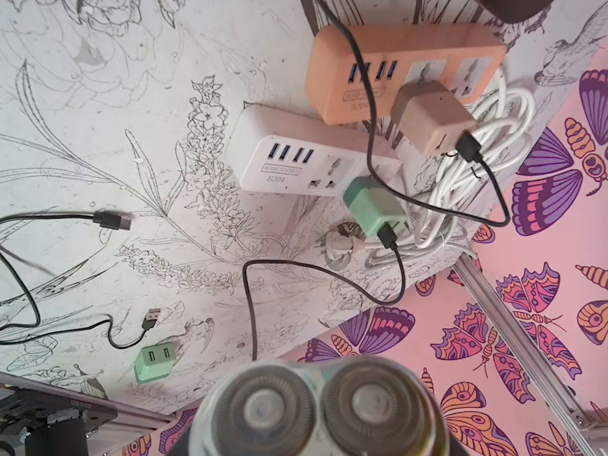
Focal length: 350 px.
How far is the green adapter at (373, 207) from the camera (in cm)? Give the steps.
Physical span ≈ 4.0 cm
Opposite edges: (355, 219), (392, 195)
Span in pixels = √((392 − 355)² + (219 − 195)²) = 44 px
Distance = focal length × physical span / span in pixels = 350 × 4.0 / 44 = 31.8 cm
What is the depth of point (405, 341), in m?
0.803
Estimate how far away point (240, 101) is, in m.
0.238
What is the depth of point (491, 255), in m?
0.780
